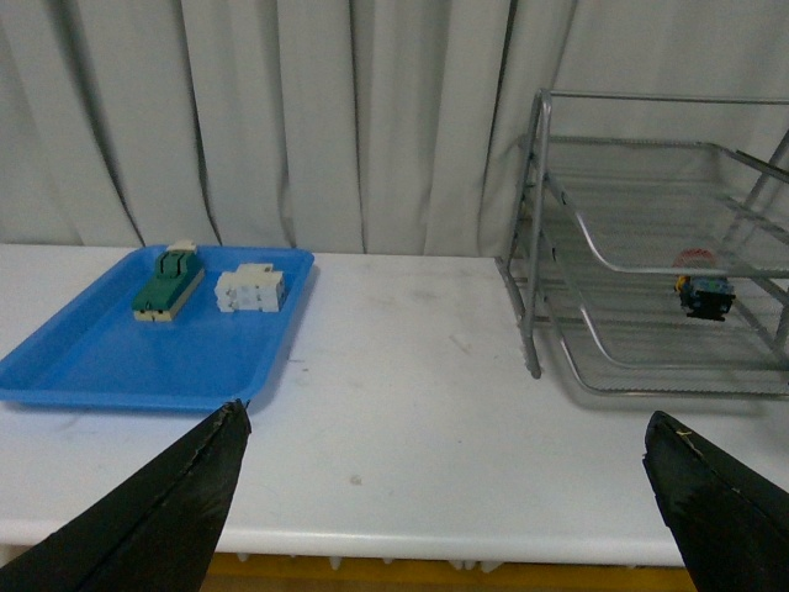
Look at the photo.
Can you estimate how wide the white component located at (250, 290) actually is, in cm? 8.0 cm
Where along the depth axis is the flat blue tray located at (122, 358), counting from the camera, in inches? 20.9 in
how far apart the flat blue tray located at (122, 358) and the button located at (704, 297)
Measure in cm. 63.0 cm
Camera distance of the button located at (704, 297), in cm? 52.2 cm
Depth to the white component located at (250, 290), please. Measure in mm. 589 mm
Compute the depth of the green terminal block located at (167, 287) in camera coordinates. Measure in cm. 59.9 cm
